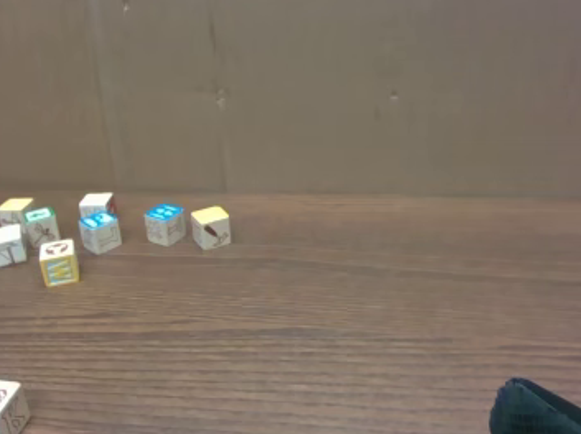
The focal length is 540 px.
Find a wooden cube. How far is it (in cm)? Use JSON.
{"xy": [167, 226], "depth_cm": 53.2}
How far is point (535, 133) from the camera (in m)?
0.55
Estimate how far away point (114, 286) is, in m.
0.48
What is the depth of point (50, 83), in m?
0.66
